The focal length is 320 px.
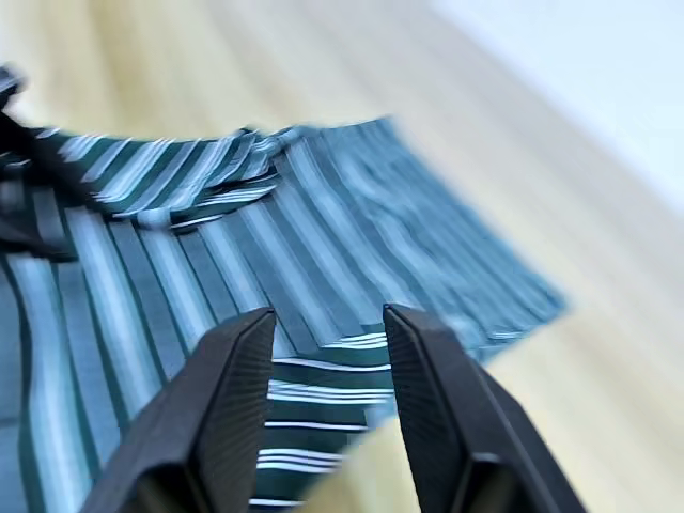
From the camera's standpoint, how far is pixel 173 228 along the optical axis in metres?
0.235

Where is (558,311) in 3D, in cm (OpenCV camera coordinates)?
(19.0, 3.1, 28.6)

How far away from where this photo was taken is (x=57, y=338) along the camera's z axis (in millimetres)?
176

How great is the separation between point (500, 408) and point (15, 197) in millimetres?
297

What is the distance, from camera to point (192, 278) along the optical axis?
0.719 ft

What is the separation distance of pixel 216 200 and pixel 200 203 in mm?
12

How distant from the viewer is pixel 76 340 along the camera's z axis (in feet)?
0.585

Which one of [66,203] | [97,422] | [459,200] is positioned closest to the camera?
[97,422]

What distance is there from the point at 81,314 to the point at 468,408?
214mm

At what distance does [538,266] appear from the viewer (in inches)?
12.05

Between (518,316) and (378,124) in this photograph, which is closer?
(518,316)

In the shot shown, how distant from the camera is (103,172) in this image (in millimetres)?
236

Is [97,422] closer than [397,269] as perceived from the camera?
Yes

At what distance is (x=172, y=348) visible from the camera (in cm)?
19.0

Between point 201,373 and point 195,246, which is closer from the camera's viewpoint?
point 201,373

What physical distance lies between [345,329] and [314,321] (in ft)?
0.073

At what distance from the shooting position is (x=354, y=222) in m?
0.278

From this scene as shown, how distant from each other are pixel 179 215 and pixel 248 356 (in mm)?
201

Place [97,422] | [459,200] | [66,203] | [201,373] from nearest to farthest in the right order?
[201,373] → [97,422] → [66,203] → [459,200]

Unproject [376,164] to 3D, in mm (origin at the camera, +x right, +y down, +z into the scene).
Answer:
(34, -113, 328)

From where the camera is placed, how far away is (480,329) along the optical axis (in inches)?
9.90

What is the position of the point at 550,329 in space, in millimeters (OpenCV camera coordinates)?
(174, 45, 273)

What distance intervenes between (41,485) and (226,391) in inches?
6.35
